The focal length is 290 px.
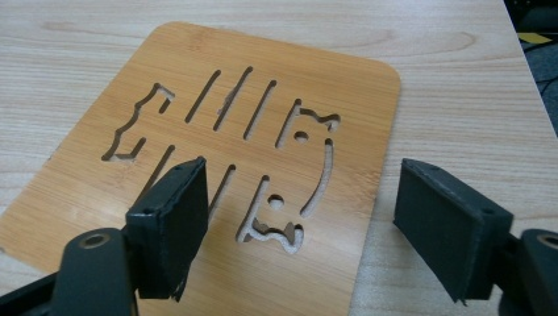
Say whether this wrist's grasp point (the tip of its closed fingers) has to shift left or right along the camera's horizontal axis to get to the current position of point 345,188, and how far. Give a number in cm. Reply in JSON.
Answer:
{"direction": "right", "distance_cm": 1.8}

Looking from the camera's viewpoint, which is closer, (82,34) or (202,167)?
(202,167)

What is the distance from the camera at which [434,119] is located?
0.420 ft

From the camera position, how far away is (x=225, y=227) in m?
0.11

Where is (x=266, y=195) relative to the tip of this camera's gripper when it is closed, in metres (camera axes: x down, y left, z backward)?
(0.009, 0.013, -0.003)

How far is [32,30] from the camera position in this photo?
180 mm

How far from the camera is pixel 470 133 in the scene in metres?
0.12

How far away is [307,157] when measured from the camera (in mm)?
123

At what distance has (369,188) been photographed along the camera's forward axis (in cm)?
11.4

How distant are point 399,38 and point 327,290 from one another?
133mm

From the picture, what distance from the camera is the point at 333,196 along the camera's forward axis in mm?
114

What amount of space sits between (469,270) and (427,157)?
0.07 m

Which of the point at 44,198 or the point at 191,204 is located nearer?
the point at 191,204

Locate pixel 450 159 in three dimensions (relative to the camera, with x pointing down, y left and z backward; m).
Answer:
(0.001, -0.072, -0.118)

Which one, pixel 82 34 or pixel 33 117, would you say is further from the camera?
pixel 82 34

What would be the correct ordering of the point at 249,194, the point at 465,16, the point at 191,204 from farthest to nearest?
the point at 465,16 → the point at 249,194 → the point at 191,204

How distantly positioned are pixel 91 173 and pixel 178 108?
0.158 ft

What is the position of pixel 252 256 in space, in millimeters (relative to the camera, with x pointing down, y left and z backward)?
(36, 10, -105)

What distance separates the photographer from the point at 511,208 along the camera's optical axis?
0.351ft

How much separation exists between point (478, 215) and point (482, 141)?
0.08 m

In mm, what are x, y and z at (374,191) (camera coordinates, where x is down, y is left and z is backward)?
(13, -38, -113)

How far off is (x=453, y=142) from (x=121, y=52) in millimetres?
180

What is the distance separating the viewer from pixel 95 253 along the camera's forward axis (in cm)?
5.7

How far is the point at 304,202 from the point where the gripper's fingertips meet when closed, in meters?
0.01

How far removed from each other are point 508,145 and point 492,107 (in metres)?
0.02

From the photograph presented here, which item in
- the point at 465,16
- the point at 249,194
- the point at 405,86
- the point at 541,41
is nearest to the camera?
the point at 249,194

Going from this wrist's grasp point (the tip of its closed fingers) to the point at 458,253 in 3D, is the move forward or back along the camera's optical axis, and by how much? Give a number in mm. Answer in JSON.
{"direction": "back", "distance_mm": 47}
